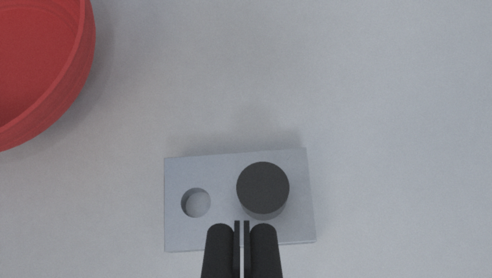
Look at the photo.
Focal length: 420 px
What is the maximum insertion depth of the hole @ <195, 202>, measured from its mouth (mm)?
12 mm

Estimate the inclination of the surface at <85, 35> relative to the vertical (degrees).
2 deg

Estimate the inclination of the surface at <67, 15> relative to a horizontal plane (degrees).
44 deg

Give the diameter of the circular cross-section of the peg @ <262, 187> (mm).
22 mm

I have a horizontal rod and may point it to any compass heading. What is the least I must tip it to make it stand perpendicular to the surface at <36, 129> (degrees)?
15 deg

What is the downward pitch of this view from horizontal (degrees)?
72 deg

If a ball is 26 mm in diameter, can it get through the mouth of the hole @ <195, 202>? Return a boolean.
false

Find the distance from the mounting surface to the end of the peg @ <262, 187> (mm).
23 mm

